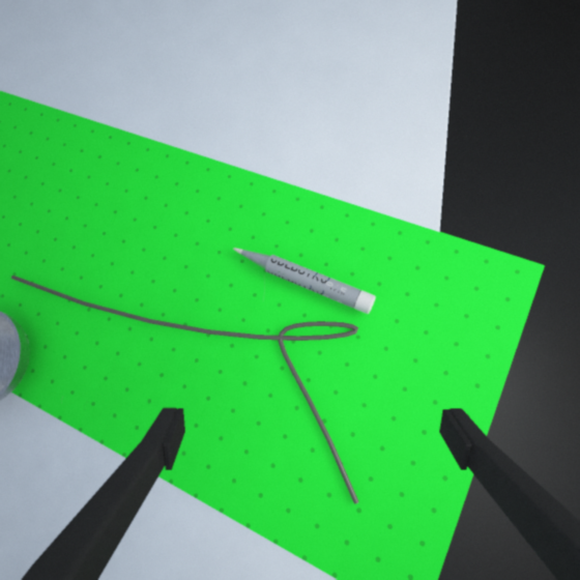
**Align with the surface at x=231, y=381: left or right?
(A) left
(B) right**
A

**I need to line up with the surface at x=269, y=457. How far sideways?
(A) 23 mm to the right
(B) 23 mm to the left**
B

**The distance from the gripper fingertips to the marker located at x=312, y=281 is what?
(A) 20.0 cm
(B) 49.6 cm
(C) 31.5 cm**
A

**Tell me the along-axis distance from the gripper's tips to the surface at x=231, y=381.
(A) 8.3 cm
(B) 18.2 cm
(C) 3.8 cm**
B

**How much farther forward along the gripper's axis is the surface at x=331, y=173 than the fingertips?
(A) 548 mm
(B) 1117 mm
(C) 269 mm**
C

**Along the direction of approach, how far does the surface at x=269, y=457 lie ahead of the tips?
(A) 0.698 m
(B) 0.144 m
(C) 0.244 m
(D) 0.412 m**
B

